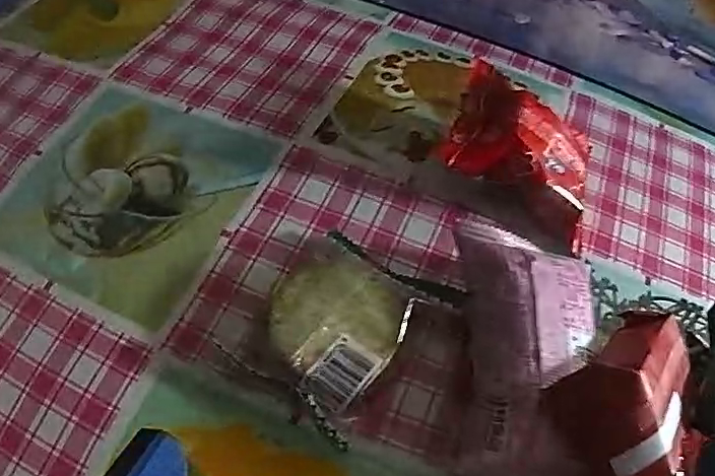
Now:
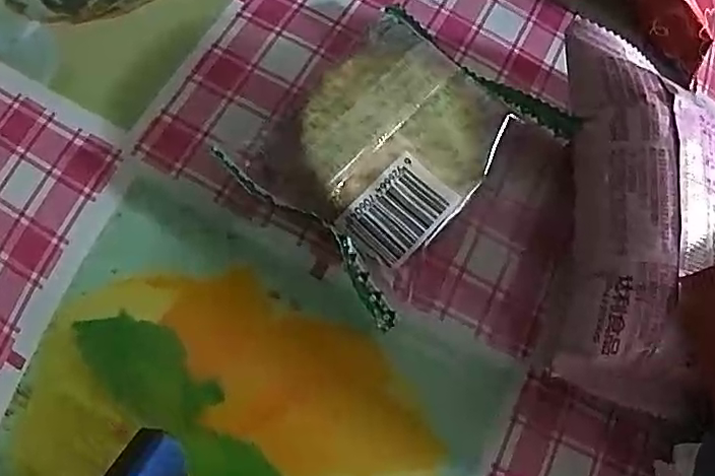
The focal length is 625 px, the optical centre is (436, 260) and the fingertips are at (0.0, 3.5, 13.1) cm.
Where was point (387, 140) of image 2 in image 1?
[329, 326]
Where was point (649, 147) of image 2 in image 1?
[512, 303]
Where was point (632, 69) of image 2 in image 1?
[499, 249]
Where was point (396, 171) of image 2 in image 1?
[337, 346]
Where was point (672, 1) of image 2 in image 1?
[541, 188]
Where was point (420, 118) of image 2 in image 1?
[351, 308]
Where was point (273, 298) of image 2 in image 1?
[262, 439]
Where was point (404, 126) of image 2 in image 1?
[340, 315]
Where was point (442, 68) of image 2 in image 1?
[363, 271]
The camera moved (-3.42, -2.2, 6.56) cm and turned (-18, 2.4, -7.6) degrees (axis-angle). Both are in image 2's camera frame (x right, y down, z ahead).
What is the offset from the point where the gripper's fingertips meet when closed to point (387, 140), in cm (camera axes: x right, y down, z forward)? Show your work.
In image 1: (329, 326)
Lens distortion: small
With the camera's turn undone = (329, 326) rotated by (18, -2.4, 7.6) degrees = (305, 111)
Disparity in x = 305 - 387 = -82 px
Pixels from centre = 305 - 436 = -131 px
Depth = (focal length * move right - pixels from centre * move ahead) / disparity = (625 * (-3.42) - (-131) * 6.56) / (-82) = (-2137.5 - (-859.36)) / (-82) = -1278.14 / (-82) = 15.6 cm
Right of the camera = (x - centre x) * depth / focal length = (387 - 436) * 15.6 / 625 = -1.2 cm
Down from the camera = (y - centre y) * depth / focal length = (140 - 260) * 15.6 / 625 = -3.0 cm
From the fingertips = (right, down, depth) - fingertips = (-1.2, -3.0, 15.6) - (0.0, 3.5, 13.1) = (-1.2, -6.5, 2.5) cm
Between the fingers? no
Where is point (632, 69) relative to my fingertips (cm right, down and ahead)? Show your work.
In image 1: (499, 249)
Lens distortion: too large to triangulate
Depth ≈ 16.1 cm
Right of the camera ≈ 5.4 cm
Down from the camera ≈ -5.3 cm
From the fingertips = (right, down, depth) - fingertips = (5.4, -5.3, 16.1) - (0.0, 3.5, 13.1) = (5.4, -8.8, 3.0) cm
Between the fingers? no
